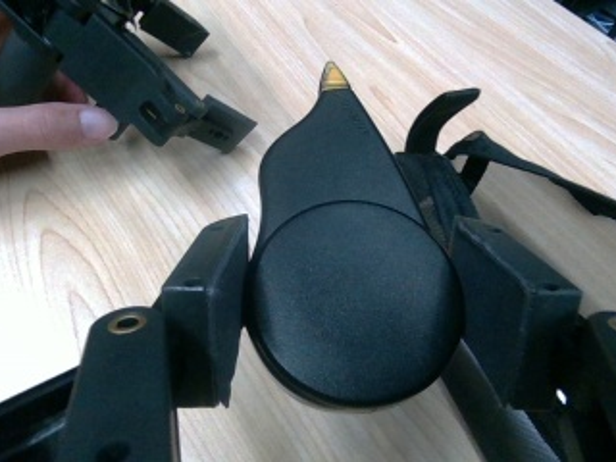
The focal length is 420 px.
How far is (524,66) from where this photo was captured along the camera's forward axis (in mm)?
338

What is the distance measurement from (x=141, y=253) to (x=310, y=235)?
14.4cm

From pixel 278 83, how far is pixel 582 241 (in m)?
0.22

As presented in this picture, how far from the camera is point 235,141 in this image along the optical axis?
242 mm

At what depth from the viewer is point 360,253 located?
0.09 meters

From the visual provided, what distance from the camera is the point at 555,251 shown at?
24.2 cm

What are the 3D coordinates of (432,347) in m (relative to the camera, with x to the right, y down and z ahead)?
(0.025, 0.023, 0.084)

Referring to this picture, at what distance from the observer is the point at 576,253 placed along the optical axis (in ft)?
0.80

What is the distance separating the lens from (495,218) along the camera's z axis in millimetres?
250

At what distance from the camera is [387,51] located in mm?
327

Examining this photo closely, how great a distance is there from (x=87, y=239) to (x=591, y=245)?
283 millimetres

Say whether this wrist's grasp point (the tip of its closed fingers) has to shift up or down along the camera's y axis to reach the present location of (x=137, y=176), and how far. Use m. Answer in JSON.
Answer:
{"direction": "up", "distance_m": 0.037}

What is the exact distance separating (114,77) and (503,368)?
0.597ft

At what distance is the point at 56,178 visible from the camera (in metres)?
0.23

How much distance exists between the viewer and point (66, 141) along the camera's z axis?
0.20 m

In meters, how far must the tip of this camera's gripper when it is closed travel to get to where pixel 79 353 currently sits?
0.14

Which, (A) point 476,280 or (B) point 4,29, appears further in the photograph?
(B) point 4,29

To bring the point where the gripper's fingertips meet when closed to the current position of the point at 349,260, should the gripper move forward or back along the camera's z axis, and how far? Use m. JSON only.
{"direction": "back", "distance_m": 0.022}

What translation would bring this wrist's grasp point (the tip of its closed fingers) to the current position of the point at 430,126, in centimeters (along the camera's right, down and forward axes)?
(4.4, -5.2, 6.8)

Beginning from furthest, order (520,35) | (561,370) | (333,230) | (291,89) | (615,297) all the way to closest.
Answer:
(520,35) → (291,89) → (615,297) → (333,230) → (561,370)

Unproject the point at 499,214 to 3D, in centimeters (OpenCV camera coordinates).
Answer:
(11.5, -1.0, 25.2)

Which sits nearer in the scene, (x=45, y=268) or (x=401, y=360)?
(x=401, y=360)

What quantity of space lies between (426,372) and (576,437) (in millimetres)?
26

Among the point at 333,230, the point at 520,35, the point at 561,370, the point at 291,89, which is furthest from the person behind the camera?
the point at 520,35

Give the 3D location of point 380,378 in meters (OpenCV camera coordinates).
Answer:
(0.014, 0.029, 0.082)

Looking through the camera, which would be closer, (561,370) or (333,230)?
(561,370)

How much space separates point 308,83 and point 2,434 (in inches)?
10.75
